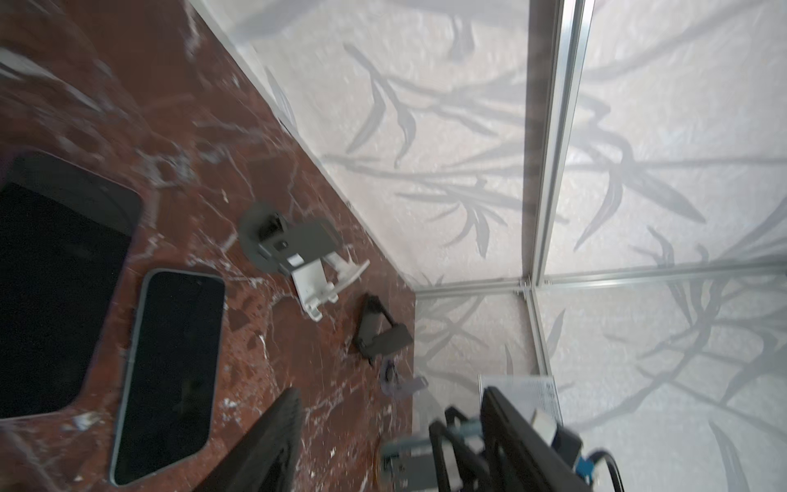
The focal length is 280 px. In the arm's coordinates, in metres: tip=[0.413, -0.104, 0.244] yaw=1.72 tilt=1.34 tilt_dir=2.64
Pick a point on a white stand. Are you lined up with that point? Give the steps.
White stand: pixel (318, 291)
Where the gripper would land if it went straight down: (35, 395)
Error right in the image ≈ 0.250 m
Error up in the image ≈ 0.122 m
Image right, in the arm's axes = (cos(yaw), sin(yaw)) = (cos(1.72), sin(1.72)) = (-0.149, 0.989)
Image up, in the arm's axes = (-sin(yaw), cos(yaw)) = (-0.989, -0.149)
Move = error right × image right + error up × image up = 0.250 × (-0.149, 0.989) + 0.122 × (-0.989, -0.149) = (-0.158, 0.229) m
Target = tip + move = (0.413, -0.104) + (-0.158, 0.229) = (0.255, 0.125) m
Distance to move = √((-0.158)² + 0.229²) = 0.278 m
Lined up (within 0.02 m)? 0.278 ≥ 0.02, so no
